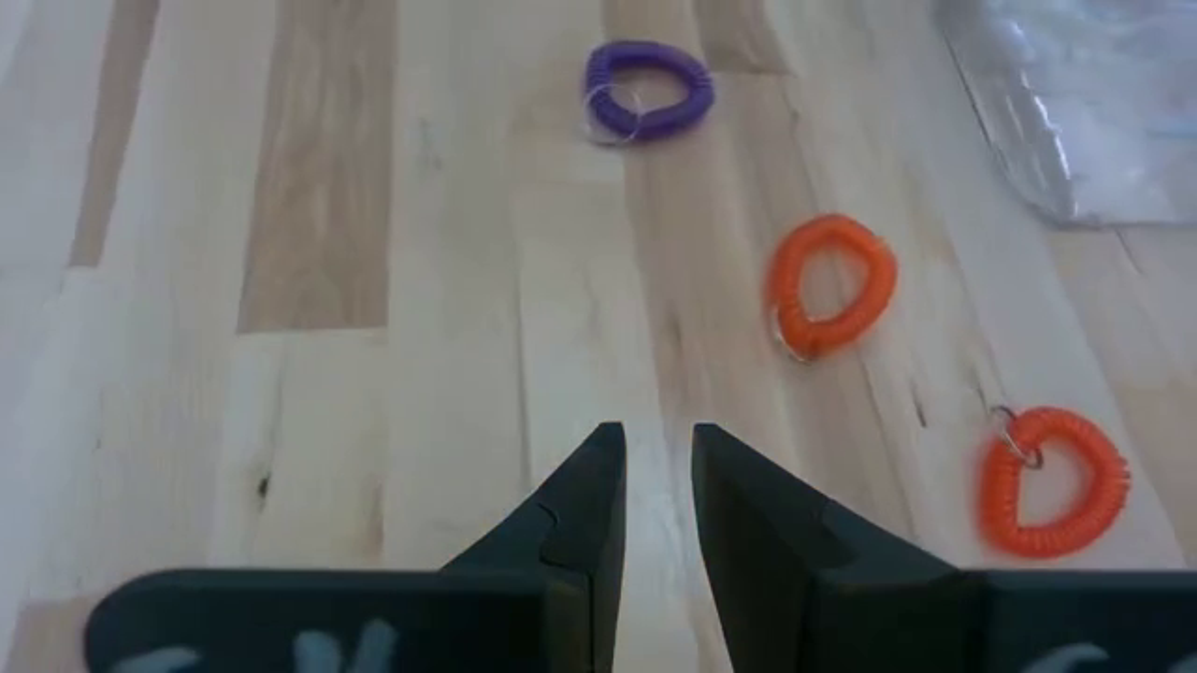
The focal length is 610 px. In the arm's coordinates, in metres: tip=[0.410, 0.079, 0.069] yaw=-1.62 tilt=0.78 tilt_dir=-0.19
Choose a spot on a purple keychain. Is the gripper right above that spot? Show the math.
Purple keychain: pixel (621, 55)
Spot straight below the gripper: (600, 508)
Gap right in the picture ≈ 0.009 m
Gap up in the picture ≈ 0.183 m
Picture right, in the arm's axes = (cos(yaw), sin(yaw)) = (cos(-1.62), sin(-1.62)) = (-0.049, -0.999)
Picture up, in the arm's axes = (-sin(yaw), cos(yaw)) = (0.999, -0.049)
Move = gap right × picture right + gap up × picture up = 0.009 × (-0.049, -0.999) + 0.183 × (0.999, -0.049) = (0.182, -0.018) m
Target = tip + move = (0.410, 0.079) + (0.182, -0.018) = (0.592, 0.061) m
Distance to move = √(0.182² + (-0.018)²) = 0.183 m
Lined up (within 0.02 m)? 0.183 ≥ 0.02, so no
